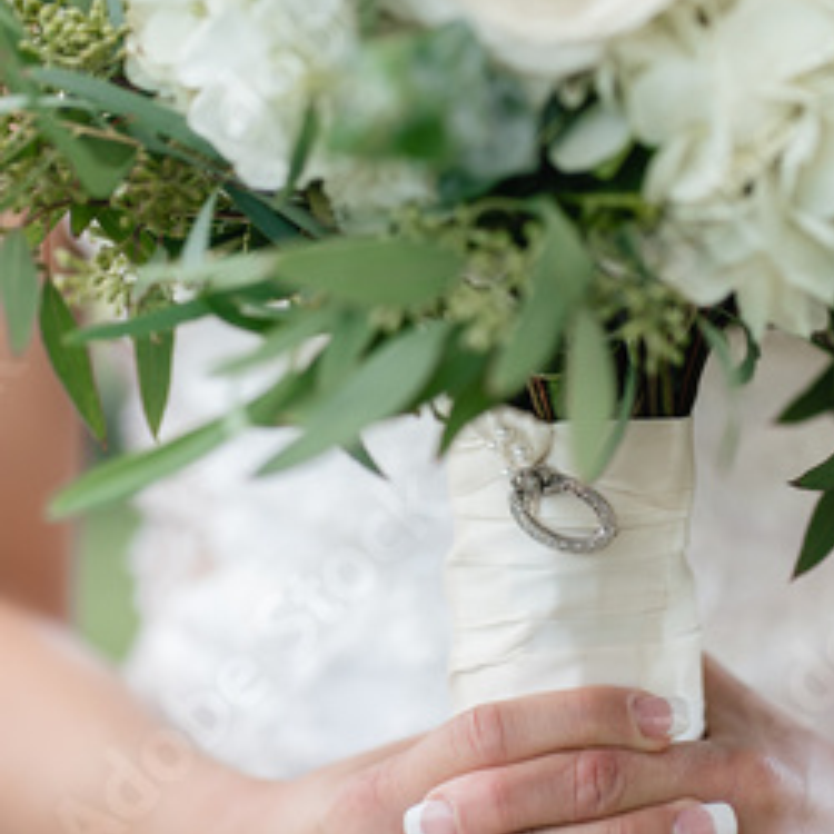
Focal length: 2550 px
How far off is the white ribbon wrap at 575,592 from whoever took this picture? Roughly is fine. 64 centimetres
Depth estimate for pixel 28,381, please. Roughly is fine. 87 centimetres
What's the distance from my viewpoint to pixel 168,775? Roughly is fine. 81 centimetres
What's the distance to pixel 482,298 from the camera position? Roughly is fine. 51 centimetres
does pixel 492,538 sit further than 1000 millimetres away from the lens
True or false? False
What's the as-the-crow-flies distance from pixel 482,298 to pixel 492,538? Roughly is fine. 15 centimetres
